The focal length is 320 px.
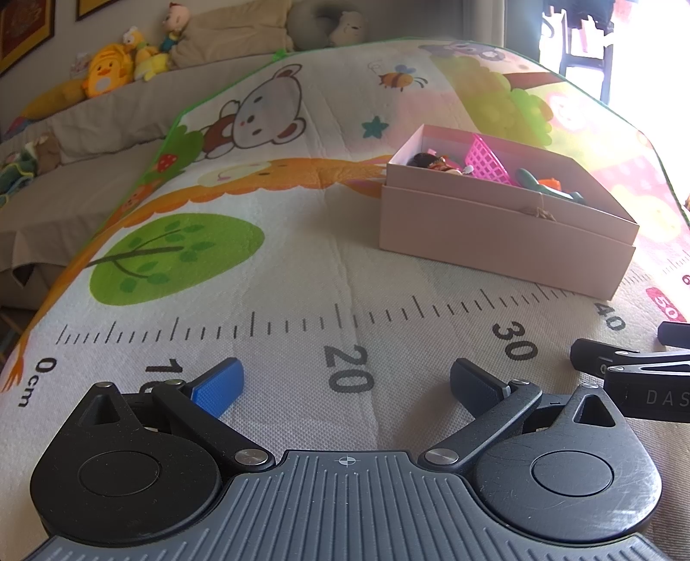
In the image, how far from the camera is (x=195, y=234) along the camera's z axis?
267 millimetres

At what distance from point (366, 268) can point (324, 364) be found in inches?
3.47

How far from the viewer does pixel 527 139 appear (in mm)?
406

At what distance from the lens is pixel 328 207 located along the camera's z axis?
302 mm

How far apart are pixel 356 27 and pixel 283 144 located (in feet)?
2.690

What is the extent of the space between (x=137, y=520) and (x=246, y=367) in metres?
0.123

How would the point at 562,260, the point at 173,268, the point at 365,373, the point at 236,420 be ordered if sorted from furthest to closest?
the point at 173,268 > the point at 562,260 > the point at 365,373 > the point at 236,420

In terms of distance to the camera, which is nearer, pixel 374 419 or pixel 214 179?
pixel 374 419

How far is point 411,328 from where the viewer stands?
18.1 centimetres

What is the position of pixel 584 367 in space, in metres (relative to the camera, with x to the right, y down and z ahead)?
(0.128, 0.044, 0.134)

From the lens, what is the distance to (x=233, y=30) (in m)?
0.866

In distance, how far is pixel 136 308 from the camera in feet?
0.617

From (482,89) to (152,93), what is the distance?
3.826 ft

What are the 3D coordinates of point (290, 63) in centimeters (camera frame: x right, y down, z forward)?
(-11.9, -47.9, 57.2)

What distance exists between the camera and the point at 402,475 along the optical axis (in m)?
0.056

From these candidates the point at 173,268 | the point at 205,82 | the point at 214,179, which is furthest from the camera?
the point at 205,82

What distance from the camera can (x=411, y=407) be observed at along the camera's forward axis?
14.1 cm

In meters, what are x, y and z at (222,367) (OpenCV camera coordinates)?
(-0.049, 0.033, 0.119)

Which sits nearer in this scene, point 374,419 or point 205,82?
point 374,419

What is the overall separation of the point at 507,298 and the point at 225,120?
66.9 centimetres

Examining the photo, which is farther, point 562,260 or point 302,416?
point 562,260

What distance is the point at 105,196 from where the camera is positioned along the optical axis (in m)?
0.597
